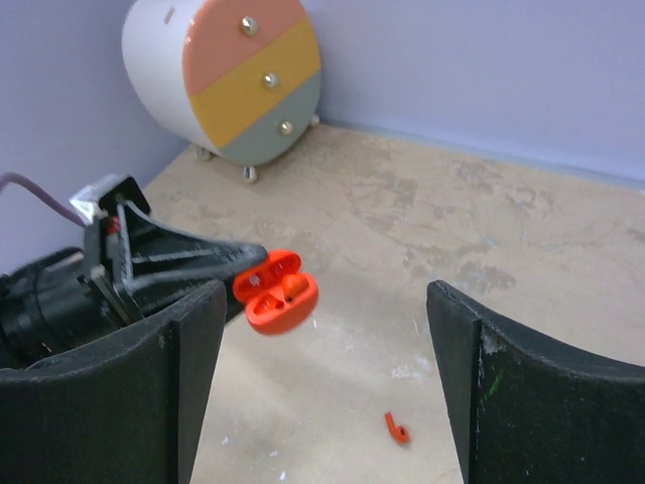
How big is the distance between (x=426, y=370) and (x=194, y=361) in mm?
329

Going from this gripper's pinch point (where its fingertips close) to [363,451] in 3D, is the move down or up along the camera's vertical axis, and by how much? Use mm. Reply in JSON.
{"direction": "down", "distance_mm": 174}

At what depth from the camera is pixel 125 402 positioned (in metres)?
0.077

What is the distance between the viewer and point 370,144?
629mm

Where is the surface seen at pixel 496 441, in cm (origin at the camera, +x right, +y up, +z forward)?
(3.8, -4.4, 8.9)

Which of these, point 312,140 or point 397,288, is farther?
point 312,140

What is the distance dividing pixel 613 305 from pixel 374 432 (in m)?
0.273

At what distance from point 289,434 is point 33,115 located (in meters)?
0.556

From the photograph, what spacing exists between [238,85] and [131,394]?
0.508m

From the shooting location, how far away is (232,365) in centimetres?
44.8

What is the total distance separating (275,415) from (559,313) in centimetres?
31.1

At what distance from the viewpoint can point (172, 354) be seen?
0.099m

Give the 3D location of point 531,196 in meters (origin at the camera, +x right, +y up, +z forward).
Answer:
(0.258, 0.065, 0.501)

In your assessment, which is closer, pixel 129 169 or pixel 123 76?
pixel 123 76

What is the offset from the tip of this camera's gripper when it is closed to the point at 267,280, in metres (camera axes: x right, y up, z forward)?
(-0.038, -0.005, 0.102)

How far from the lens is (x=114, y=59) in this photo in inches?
24.28

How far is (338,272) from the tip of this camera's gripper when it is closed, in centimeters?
34.4

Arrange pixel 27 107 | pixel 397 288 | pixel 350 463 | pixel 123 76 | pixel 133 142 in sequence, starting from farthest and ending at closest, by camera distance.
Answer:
1. pixel 133 142
2. pixel 123 76
3. pixel 27 107
4. pixel 397 288
5. pixel 350 463

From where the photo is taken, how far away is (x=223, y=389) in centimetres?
43.2

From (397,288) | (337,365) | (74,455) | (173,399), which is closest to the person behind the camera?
(74,455)

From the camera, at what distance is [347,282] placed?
1.581 ft

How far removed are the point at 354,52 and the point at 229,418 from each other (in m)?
0.520

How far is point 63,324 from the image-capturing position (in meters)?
0.234

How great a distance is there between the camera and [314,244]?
1.735ft

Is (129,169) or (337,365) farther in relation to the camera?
(129,169)

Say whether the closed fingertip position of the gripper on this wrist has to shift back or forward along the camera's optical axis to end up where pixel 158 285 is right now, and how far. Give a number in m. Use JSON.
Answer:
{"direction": "forward", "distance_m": 0.071}

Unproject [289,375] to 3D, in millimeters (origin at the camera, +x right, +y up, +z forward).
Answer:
(-43, -138, 427)
